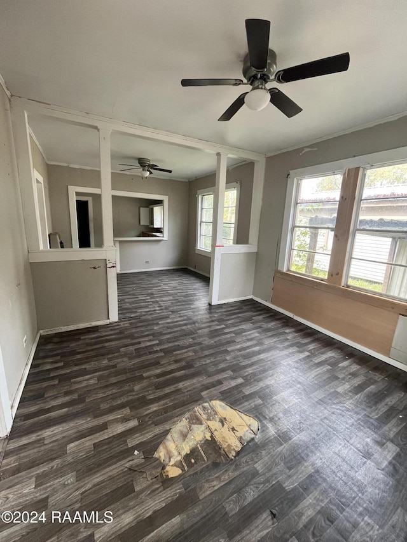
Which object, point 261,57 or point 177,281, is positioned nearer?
point 261,57

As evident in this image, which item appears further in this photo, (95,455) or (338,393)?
(338,393)

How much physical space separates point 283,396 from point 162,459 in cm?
114

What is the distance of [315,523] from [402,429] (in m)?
1.12

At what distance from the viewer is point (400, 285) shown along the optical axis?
249 centimetres

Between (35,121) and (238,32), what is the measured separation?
2737 mm

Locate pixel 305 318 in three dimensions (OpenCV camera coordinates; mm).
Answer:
(1600, 748, 3469)

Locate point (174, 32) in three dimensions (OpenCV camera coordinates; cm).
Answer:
(-19, -156, 144)

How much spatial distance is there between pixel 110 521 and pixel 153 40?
2.89m

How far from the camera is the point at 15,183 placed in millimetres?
2273

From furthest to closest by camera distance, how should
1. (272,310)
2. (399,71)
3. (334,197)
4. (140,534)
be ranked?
(272,310) > (334,197) > (399,71) > (140,534)

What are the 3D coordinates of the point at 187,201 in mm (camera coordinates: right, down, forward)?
(-464, -2082, 6586)

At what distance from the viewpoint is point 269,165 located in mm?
3941

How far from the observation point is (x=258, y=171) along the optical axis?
4035 millimetres

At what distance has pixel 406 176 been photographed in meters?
2.41

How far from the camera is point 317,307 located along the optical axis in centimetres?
329

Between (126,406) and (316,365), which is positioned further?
(316,365)

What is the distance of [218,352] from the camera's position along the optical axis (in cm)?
261

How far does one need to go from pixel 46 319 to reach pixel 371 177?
174 inches

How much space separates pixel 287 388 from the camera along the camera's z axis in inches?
82.4

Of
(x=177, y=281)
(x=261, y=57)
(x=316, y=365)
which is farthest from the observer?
(x=177, y=281)

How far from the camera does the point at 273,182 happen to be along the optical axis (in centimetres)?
388

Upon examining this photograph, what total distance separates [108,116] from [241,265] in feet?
9.95
